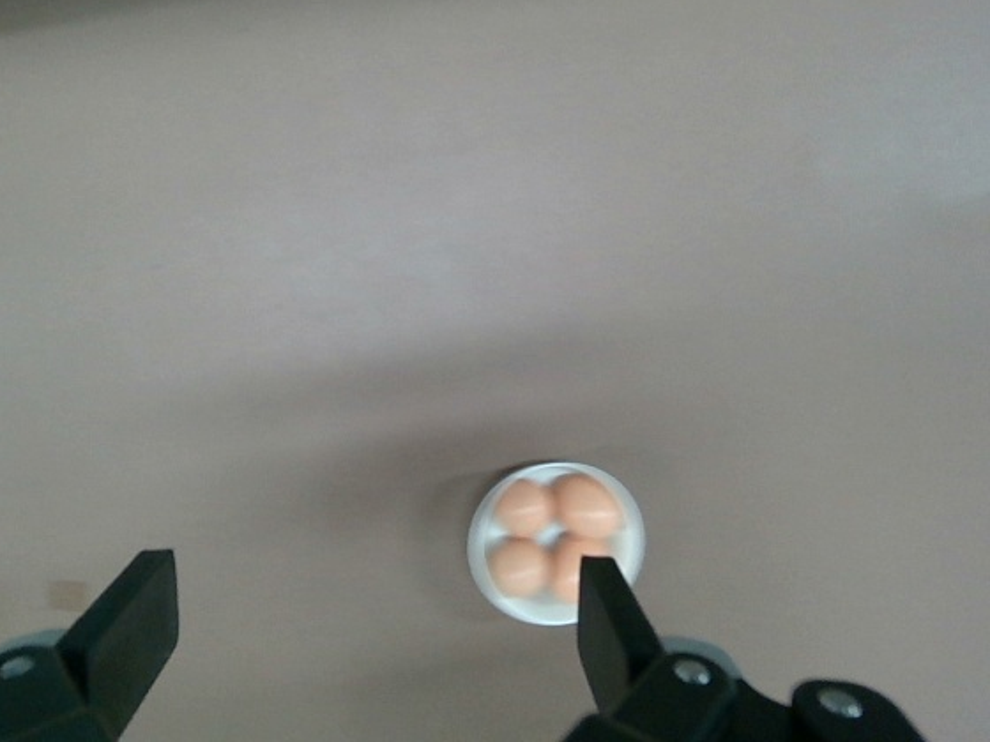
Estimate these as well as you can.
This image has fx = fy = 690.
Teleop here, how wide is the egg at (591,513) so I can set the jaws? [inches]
1.8
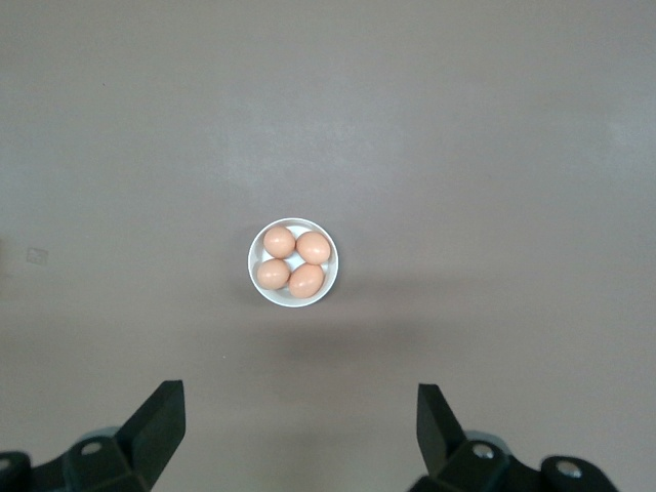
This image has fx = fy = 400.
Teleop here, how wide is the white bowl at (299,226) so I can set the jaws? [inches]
4.7
